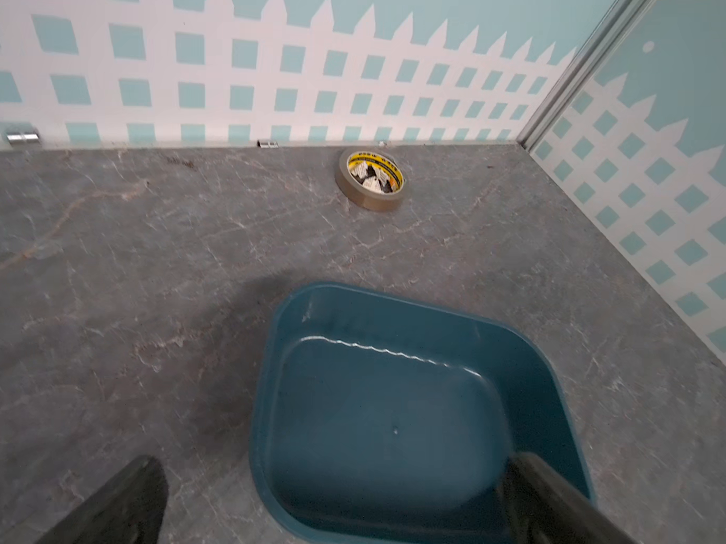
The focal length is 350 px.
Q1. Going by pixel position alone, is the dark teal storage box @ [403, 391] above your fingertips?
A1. Yes.

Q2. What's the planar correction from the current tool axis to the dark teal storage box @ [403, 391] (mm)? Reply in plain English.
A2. To center the dark teal storage box @ [403, 391] on the tool axis, the gripper moves 68 millimeters to the right and 140 millimeters down.

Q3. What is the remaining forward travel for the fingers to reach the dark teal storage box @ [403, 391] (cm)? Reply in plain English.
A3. The forward distance from the fingertips along the gripper's pointing direction to the dark teal storage box @ [403, 391] is 17.7 centimeters.

